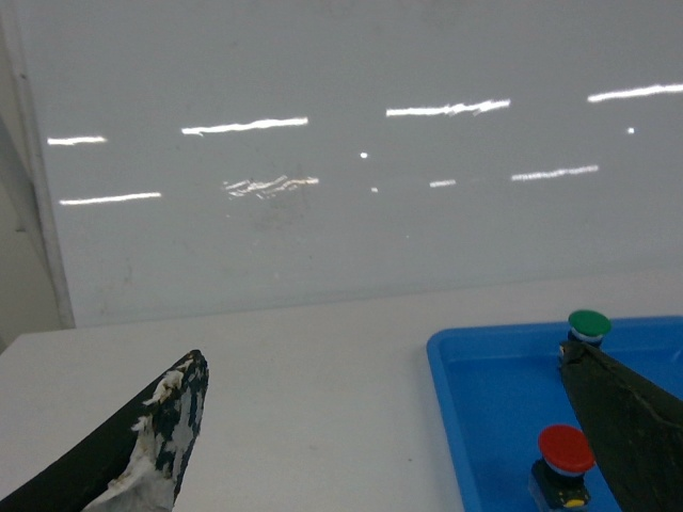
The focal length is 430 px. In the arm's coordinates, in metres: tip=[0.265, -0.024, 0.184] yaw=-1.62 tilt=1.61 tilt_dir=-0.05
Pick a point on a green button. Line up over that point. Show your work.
Green button: pixel (589, 322)
Where the gripper would land: below the picture
Gap right in the picture ≈ 0.211 m
Gap up in the picture ≈ 0.268 m
Picture right, in the arm's axes = (cos(yaw), sin(yaw)) = (cos(-1.62), sin(-1.62)) = (-0.049, -0.999)
Picture up, in the arm's axes = (-sin(yaw), cos(yaw)) = (0.999, -0.049)
Move = gap right × picture right + gap up × picture up = 0.211 × (-0.049, -0.999) + 0.268 × (0.999, -0.049) = (0.257, -0.224) m
New position = tip + move = (0.265, -0.024) + (0.257, -0.224) = (0.522, -0.248) m
Distance to move = √(0.257² + (-0.224)²) = 0.341 m
Lined up before the move (within 0.02 m)? 0.341 ≥ 0.02, so no
